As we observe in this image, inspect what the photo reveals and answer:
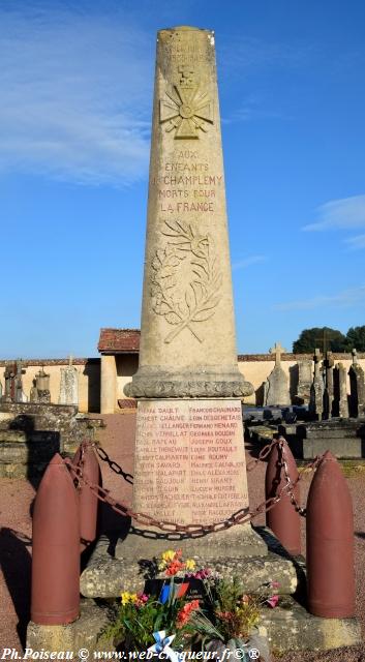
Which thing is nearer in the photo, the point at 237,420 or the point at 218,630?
the point at 218,630

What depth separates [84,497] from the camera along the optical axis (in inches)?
232

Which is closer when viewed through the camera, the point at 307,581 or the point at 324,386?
the point at 307,581

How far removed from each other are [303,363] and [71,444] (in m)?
19.2

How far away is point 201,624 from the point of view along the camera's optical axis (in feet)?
13.6

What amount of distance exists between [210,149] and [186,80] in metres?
0.60

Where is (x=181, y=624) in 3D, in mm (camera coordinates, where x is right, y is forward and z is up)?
(-6, 4039, -1728)

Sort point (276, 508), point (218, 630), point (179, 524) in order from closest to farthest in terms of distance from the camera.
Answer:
1. point (218, 630)
2. point (179, 524)
3. point (276, 508)

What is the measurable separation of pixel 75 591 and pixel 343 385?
15564 millimetres

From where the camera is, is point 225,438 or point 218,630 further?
point 225,438

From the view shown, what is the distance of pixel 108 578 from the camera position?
4.66m

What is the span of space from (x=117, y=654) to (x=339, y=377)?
15.6m

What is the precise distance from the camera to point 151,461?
5137mm

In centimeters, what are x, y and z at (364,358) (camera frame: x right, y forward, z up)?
(892, 3359, -134)

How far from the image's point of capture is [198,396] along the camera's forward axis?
5133mm

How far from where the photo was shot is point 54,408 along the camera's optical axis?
16.3 metres

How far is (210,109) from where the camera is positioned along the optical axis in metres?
5.46

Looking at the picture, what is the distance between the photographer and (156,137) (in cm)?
551

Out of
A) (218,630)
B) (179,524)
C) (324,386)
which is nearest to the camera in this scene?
(218,630)

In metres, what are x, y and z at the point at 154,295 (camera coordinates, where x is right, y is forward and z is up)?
(-0.22, 5.36, 0.28)

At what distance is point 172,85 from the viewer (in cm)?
552

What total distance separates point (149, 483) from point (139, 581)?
28.9 inches

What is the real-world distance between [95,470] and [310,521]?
2269 millimetres
